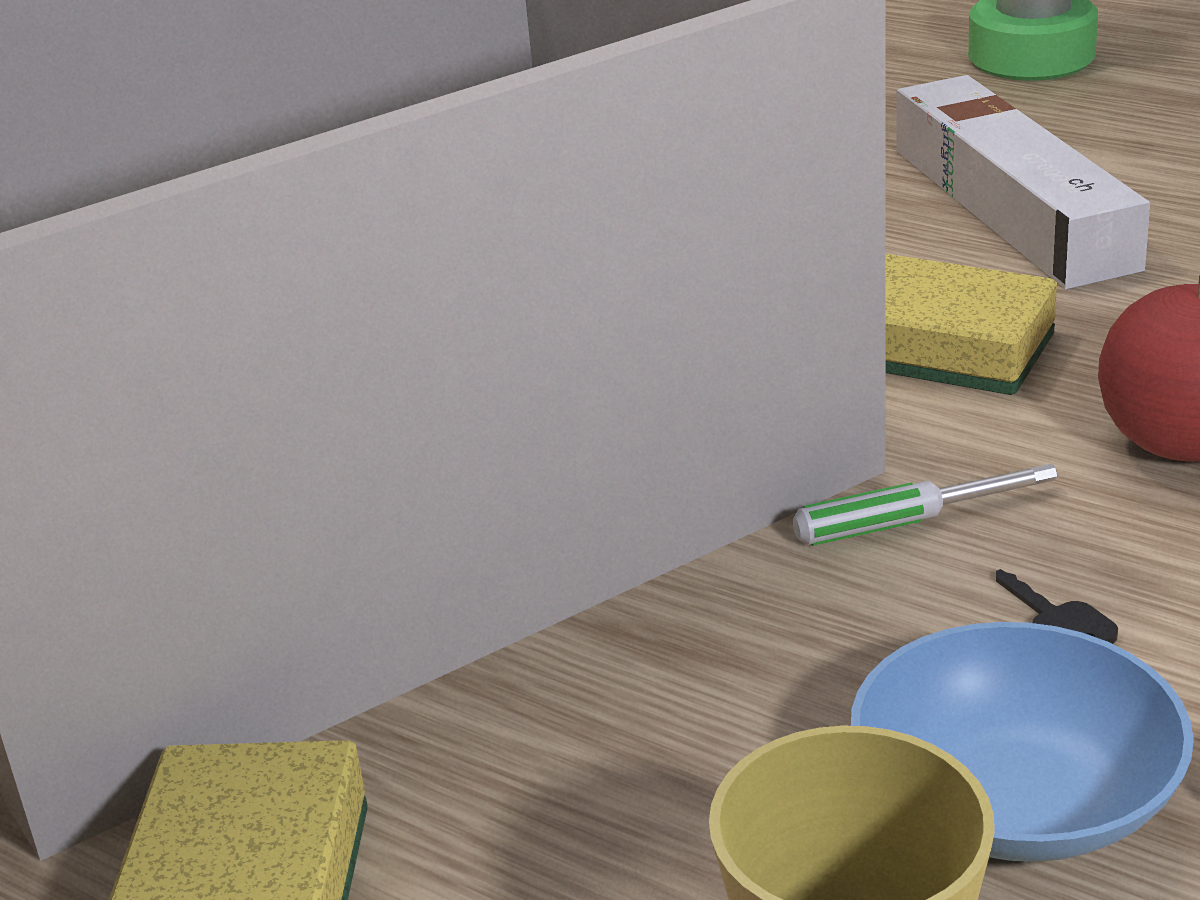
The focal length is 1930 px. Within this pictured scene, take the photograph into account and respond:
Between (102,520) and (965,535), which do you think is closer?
(102,520)

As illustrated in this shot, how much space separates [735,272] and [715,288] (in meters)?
0.010

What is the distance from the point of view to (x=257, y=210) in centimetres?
60.8

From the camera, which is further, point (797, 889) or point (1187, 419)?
point (1187, 419)

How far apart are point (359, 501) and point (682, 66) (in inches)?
7.50

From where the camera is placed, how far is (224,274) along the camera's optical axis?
2.004ft

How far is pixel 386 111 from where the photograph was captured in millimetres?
907

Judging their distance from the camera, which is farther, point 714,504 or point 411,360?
point 714,504

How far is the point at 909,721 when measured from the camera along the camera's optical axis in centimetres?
67.1

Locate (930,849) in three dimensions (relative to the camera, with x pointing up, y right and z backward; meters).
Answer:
(-0.119, 0.099, -0.575)

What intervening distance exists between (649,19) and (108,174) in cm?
24.6

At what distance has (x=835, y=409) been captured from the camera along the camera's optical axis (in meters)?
0.796

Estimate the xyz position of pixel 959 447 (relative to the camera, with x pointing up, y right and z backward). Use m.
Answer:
(0.001, 0.157, -0.841)

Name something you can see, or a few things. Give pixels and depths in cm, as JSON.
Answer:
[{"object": "sponge", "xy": [965, 323], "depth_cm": 87.5}, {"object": "box", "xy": [1023, 182], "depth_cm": 97.3}]

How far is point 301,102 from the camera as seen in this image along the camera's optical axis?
0.881 meters

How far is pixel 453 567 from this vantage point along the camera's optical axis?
2.345 feet

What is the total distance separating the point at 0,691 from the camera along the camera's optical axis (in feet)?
2.060

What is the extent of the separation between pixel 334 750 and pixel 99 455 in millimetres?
129
